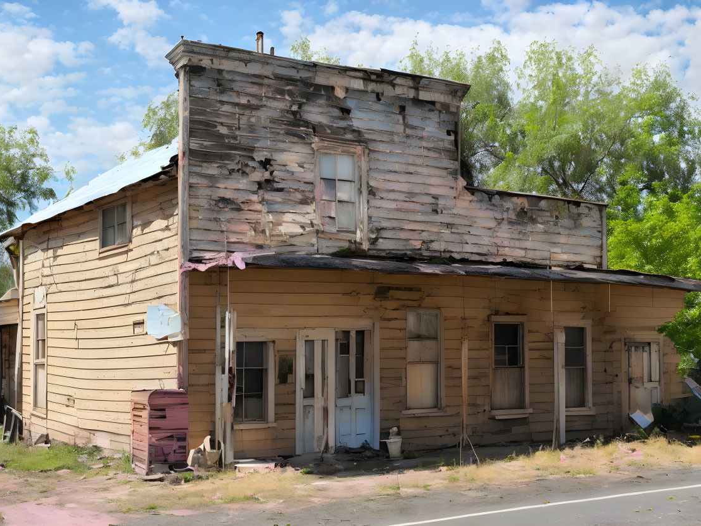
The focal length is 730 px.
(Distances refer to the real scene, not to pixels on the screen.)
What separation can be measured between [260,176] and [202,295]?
2320mm

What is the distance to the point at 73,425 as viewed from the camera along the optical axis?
14823mm

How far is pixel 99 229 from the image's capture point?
14446mm

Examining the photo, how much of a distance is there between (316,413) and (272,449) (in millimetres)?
986

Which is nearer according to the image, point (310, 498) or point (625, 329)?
point (310, 498)

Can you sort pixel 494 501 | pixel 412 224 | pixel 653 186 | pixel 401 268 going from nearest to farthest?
pixel 494 501 < pixel 401 268 < pixel 412 224 < pixel 653 186

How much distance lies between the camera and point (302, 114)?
43.3 ft

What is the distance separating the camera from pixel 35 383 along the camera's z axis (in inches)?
672

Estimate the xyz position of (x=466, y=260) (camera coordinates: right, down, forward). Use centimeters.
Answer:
(235, -6, 1478)

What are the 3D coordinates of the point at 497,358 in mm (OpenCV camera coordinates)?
(2998, 1940, 14896)

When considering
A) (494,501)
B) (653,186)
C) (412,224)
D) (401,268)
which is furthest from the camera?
(653,186)

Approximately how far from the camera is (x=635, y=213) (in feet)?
106

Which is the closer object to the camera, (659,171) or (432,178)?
(432,178)

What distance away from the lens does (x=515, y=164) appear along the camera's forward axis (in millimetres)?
34144

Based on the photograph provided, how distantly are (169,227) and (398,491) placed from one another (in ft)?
18.9

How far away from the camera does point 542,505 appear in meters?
8.73

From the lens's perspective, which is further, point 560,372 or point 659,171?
point 659,171

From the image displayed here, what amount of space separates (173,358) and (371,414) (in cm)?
374

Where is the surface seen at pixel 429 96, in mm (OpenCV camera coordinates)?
(1576, -3333, 14674)

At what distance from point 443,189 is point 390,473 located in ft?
19.4

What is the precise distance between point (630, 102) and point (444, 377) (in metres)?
24.1

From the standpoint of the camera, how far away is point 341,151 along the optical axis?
1353 cm

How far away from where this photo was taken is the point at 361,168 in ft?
45.0
